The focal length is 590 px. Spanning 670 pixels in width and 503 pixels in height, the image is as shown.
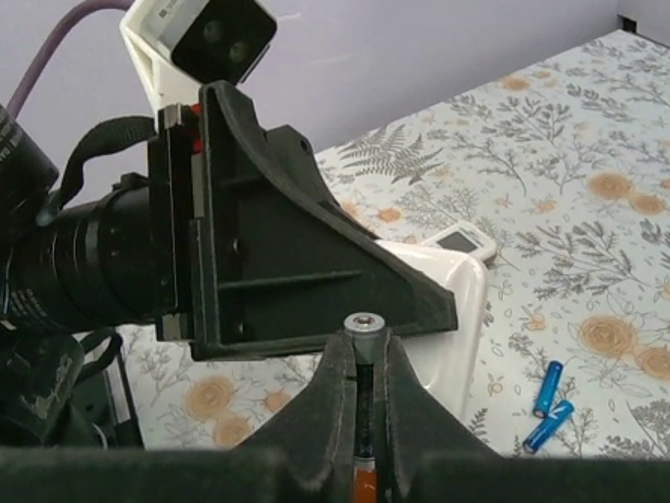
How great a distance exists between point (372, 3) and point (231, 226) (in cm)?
50.9

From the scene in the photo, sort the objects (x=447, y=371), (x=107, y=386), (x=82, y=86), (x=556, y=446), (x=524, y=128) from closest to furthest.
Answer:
(x=447, y=371) < (x=556, y=446) < (x=107, y=386) < (x=82, y=86) < (x=524, y=128)

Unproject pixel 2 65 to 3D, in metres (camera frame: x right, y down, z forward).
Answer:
(-0.287, -0.160, 0.533)

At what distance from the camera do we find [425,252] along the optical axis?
206 millimetres

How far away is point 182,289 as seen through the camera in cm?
21.1

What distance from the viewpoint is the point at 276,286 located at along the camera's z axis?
20.7cm

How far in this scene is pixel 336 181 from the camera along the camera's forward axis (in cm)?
63.6

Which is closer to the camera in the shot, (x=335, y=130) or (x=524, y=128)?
(x=524, y=128)

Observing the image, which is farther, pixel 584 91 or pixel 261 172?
pixel 584 91

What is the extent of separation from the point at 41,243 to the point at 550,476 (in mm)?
256

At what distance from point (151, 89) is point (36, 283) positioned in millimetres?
94

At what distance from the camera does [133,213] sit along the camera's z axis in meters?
0.238

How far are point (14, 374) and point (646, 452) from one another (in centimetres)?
37.3

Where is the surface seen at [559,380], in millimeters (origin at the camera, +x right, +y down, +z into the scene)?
(156, 89, 397)

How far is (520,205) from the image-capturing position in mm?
547

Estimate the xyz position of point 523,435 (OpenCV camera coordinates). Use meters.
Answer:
(0.124, 0.122, 0.379)

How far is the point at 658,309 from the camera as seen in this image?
428mm

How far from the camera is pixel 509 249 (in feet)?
1.666

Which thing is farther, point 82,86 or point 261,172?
point 82,86

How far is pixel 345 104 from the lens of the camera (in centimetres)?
70.1

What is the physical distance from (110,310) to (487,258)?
1.043ft

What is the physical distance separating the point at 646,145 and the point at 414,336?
49.6 cm

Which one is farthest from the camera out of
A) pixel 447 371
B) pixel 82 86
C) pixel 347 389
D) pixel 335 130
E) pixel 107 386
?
pixel 335 130
